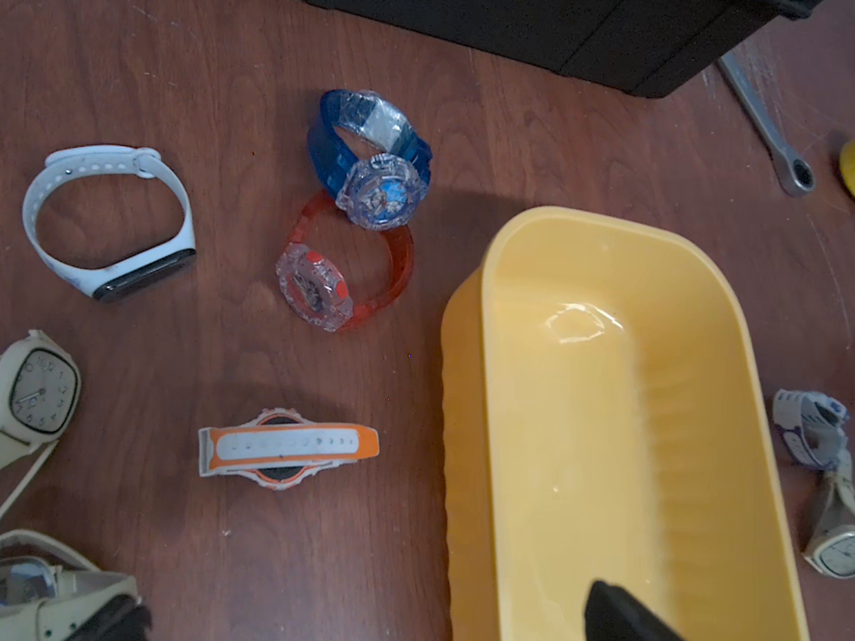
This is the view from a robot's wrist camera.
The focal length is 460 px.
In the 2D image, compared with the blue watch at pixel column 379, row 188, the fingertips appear lower.
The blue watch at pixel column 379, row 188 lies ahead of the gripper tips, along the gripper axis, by 160 mm.
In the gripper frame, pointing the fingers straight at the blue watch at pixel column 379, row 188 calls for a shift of 2 mm to the right and 47 mm up.
